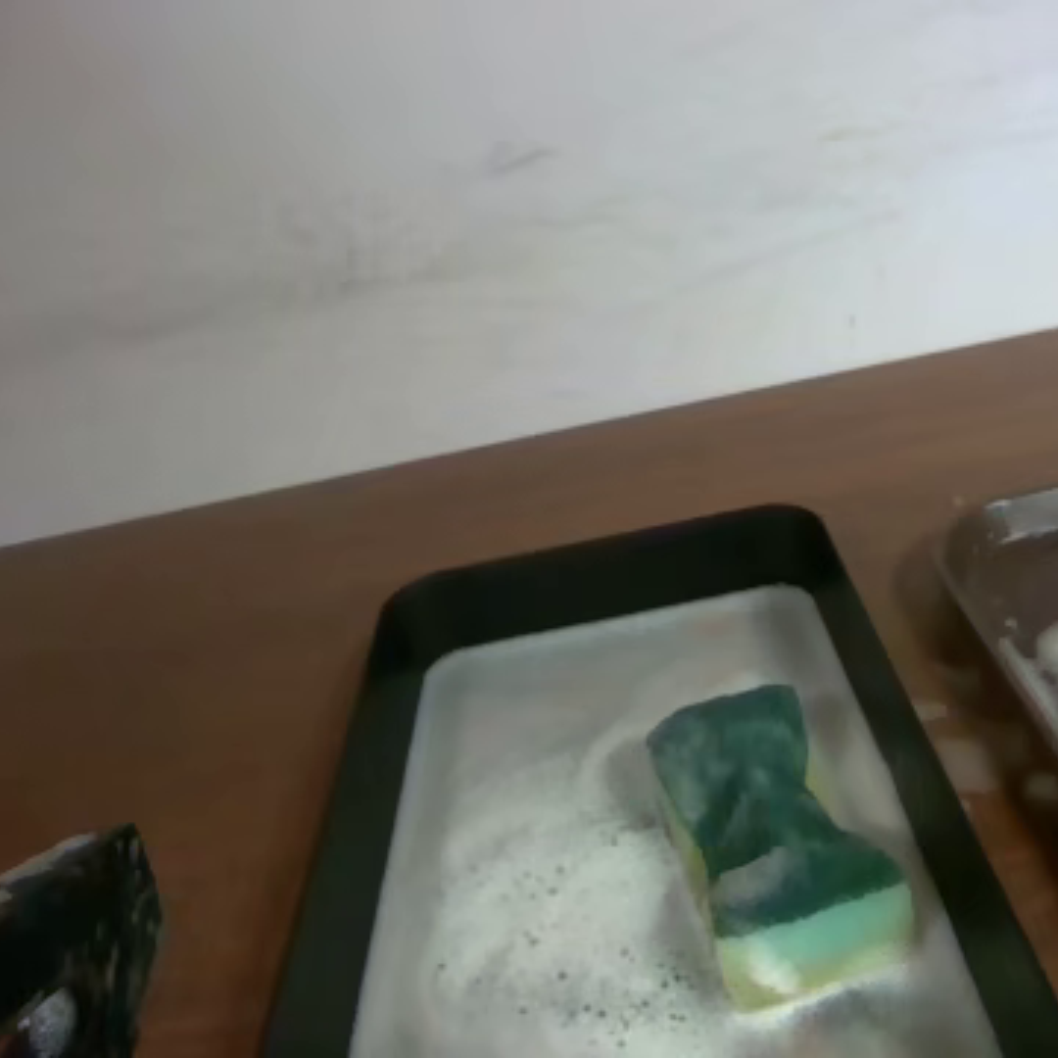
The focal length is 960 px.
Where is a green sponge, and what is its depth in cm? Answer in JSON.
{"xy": [800, 891], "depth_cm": 24.8}
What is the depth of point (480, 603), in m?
0.418
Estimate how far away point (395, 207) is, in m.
0.557
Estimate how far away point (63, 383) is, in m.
0.599
